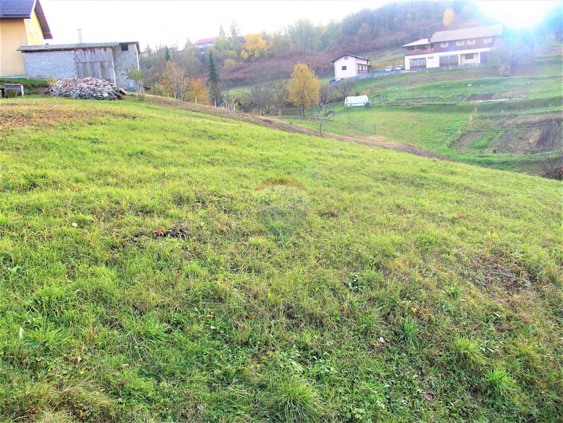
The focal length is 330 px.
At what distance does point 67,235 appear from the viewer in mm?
3590

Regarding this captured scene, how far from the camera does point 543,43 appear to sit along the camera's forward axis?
54.0 metres

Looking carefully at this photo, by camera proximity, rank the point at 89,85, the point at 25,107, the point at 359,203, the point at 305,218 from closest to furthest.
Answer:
1. the point at 305,218
2. the point at 359,203
3. the point at 25,107
4. the point at 89,85

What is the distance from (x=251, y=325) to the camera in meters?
2.94

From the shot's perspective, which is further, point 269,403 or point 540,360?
point 540,360

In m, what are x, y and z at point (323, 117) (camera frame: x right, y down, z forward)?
(3.93, -8.70, 30.23)

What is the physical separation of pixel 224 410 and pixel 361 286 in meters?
1.92

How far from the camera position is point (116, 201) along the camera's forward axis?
175 inches

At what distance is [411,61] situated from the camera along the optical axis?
57938 mm

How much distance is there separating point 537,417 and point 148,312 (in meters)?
3.41

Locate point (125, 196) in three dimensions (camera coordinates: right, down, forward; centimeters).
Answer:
(-218, -21, 459)

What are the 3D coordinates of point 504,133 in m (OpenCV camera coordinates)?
(16.73, -5.84, 24.58)

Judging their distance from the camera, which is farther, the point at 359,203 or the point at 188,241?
the point at 359,203

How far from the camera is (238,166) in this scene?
7.00m

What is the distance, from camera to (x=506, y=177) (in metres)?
10.4

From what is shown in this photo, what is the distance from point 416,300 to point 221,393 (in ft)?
7.32

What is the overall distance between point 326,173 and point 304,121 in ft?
82.0

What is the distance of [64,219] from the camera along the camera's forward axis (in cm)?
387

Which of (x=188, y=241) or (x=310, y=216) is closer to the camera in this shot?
(x=188, y=241)

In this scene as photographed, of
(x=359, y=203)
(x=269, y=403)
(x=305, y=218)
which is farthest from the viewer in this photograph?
(x=359, y=203)

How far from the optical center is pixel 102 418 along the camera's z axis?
2.06 meters

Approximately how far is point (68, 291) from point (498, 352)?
13.1ft

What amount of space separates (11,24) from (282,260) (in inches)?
1105
